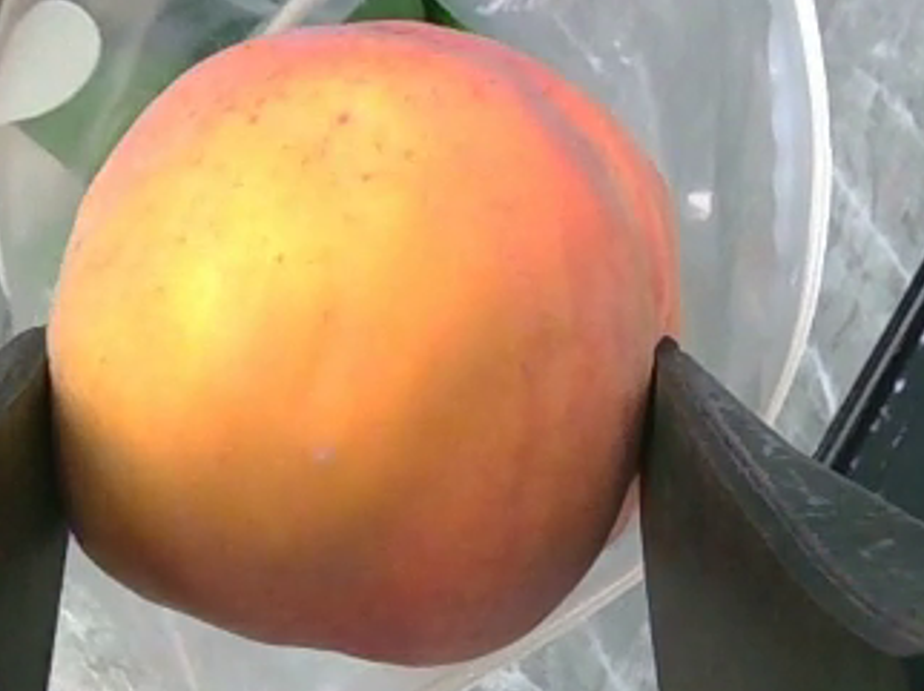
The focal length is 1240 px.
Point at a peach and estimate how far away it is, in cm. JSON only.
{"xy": [363, 316], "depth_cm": 11.4}
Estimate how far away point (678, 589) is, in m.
0.120
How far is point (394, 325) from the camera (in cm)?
11.5
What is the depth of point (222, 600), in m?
0.121
